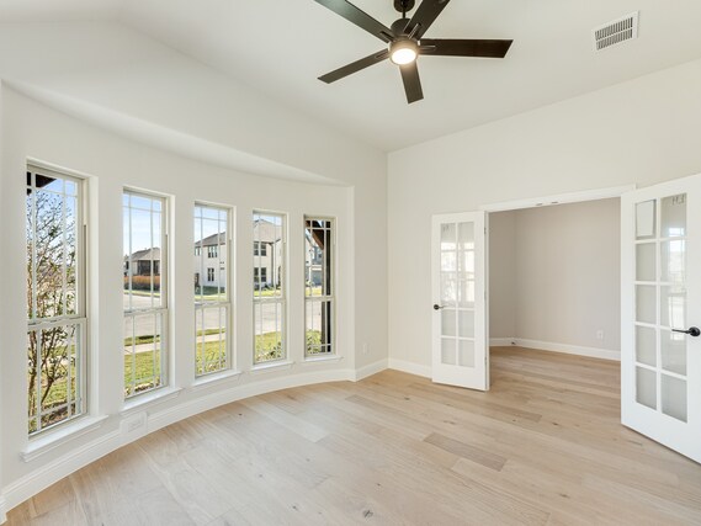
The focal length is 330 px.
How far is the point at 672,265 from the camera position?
2.59 meters

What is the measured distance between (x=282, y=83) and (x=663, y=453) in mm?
4414

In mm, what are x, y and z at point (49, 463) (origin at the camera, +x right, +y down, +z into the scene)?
(-2017, 1350, 2345)

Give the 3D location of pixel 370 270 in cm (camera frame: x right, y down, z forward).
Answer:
(28, 10, 456)

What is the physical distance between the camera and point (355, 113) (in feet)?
12.1

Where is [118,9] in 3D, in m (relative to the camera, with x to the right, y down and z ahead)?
(-1.53, -1.69, 2.30)

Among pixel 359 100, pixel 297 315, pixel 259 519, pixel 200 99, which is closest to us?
pixel 259 519

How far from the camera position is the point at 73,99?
7.45 feet

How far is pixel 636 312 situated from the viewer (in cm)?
286

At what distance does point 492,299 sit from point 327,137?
4.23m

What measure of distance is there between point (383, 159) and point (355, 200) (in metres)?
0.93

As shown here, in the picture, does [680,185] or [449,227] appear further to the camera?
[449,227]

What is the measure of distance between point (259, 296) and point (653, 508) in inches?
145

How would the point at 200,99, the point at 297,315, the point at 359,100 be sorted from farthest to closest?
the point at 297,315 → the point at 359,100 → the point at 200,99

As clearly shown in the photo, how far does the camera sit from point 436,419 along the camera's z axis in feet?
10.4

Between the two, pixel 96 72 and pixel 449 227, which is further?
pixel 449 227

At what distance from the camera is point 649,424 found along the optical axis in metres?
2.70

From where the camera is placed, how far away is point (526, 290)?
19.5 feet

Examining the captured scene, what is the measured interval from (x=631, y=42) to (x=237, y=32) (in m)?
2.96

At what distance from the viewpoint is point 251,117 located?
3.22 metres

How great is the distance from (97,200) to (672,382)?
476cm

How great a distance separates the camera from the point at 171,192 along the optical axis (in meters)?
3.20

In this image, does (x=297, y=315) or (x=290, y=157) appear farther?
(x=297, y=315)
